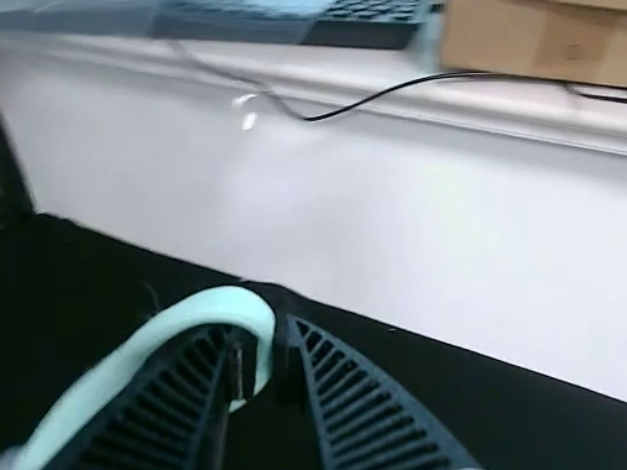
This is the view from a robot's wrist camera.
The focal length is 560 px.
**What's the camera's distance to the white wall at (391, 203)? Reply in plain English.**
The white wall at (391, 203) appears at a camera distance of 0.470 m.

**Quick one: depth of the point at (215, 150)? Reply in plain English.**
The point at (215, 150) has a depth from the camera of 0.527 m.

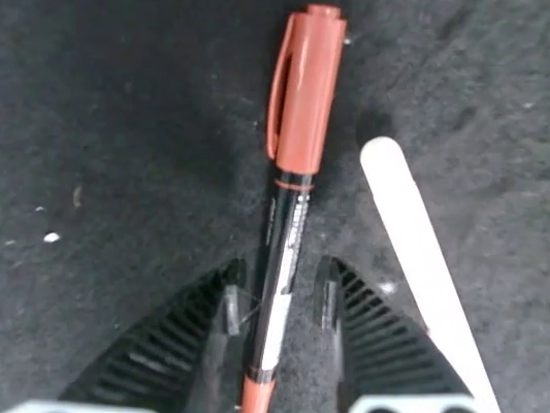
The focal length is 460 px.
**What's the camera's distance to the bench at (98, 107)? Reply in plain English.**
The bench at (98, 107) appears at a camera distance of 0.132 m.

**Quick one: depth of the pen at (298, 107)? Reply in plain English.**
The pen at (298, 107) has a depth from the camera of 0.123 m.

